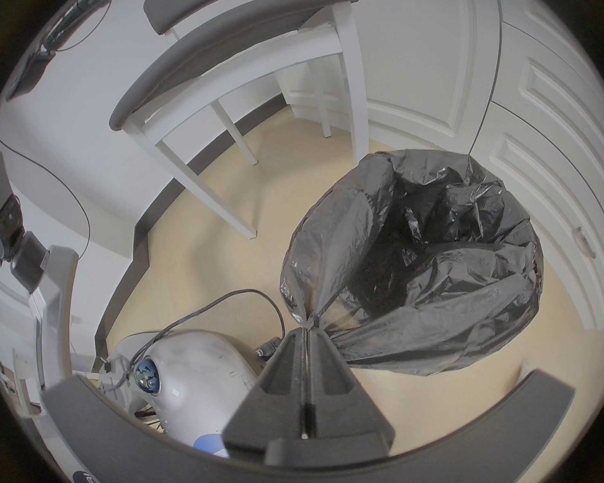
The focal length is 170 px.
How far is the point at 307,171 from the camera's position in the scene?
0.550 metres

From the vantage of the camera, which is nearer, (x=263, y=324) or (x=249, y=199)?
(x=263, y=324)

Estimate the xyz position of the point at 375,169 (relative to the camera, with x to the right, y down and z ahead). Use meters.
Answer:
(0.075, -0.073, 0.155)

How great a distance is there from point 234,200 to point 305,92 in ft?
1.756

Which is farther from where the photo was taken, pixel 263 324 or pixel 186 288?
pixel 186 288

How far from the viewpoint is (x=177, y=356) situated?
0.139 meters

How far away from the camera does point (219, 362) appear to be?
0.142 meters

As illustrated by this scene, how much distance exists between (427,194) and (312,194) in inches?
14.32

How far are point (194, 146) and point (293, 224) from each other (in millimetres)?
756

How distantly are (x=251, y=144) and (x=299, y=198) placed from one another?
0.511m

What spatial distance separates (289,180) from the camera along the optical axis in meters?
0.556

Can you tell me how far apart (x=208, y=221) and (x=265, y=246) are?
315mm

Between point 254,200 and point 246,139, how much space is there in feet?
1.662

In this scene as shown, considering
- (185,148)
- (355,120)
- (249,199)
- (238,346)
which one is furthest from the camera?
(185,148)

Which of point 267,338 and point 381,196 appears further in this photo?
point 267,338

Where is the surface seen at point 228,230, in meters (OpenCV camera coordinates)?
(-0.253, -0.040, 0.547)

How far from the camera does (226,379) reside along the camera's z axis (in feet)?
0.426

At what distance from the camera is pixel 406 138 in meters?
0.409

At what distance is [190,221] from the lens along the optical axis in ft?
2.140

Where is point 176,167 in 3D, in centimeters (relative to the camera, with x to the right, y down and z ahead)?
(-22.9, -13.5, 24.5)

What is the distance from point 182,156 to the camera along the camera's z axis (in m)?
0.714

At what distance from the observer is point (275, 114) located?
33.80 inches

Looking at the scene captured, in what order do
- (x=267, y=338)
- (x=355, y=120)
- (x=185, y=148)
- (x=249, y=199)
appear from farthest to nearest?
(x=185, y=148) → (x=249, y=199) → (x=267, y=338) → (x=355, y=120)
